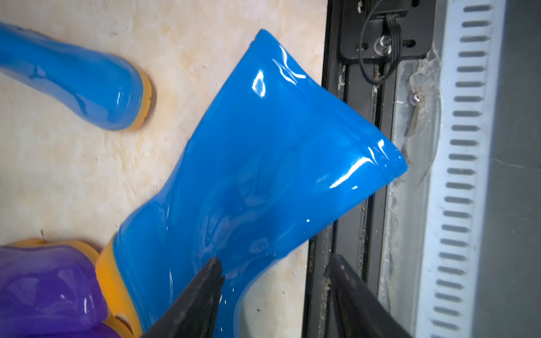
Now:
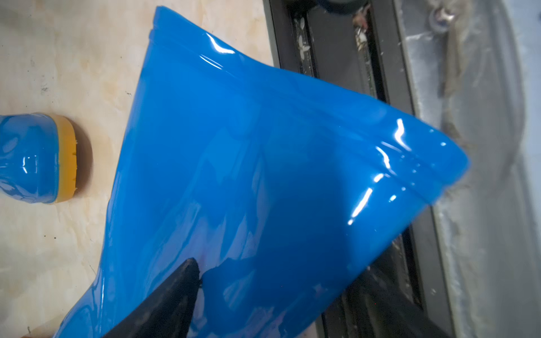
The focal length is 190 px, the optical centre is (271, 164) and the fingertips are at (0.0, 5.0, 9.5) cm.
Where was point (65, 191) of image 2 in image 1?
[135, 125]
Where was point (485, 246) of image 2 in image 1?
[405, 210]
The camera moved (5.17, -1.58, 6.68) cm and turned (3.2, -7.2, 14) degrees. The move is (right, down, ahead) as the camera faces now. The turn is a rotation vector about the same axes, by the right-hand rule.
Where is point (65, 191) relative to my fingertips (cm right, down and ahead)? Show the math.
In image 1: (135, 125)
Lens distortion: small
Without the rotation = (135, 125) rotated by (-3.2, 7.2, -14) degrees = (165, 167)
Shift in x = 165 − 65 = 100 px
Pixels from centre = 165 − 271 = -106 px
Depth = (focal length × move right − pixels from centre × move ahead) / shift = (190 × 5.17 − (-106) × 6.68) / 100 = (982.3 − (-708.08)) / 100 = 1690.38 / 100 = 16.9 cm
Right of the camera ≈ -18.5 cm
Down from the camera ≈ 2.4 cm
From the fingertips = (right, down, depth) − fingertips = (-18.5, 2.4, 16.9) − (0.0, 5.0, 9.5) = (-18.5, -2.6, 7.4) cm
If I closed now, would that point be between the fingertips? no
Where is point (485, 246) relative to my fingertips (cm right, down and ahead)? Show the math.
In image 1: (405, 210)
Lens distortion: small
Without the rotation = (405, 210) rotated by (-3.2, 7.2, -14) degrees = (456, 186)
Shift in y = 186 − 246 = -60 px
Pixels from centre = 186 − 164 = 22 px
Depth = (focal length × move down − pixels from centre × move ahead) / shift = (190 × (-1.58) − 22 × 6.68) / (-60) = (-300.2 − 146.96) / (-60) = -447.16 / (-60) = 7.5 cm
Right of the camera = (x − centre x) × depth / focal length = (485 − 271) × 7.5 / 190 = 8.4 cm
Down from the camera = (y − centre y) × depth / focal length = (246 − 164) × 7.5 / 190 = 3.2 cm
From the fingertips = (right, down, depth) − fingertips = (8.4, 3.2, 7.5) − (0.0, 5.0, 9.5) = (8.4, -1.8, -2.0) cm
If I closed now, would that point be between the fingertips? no
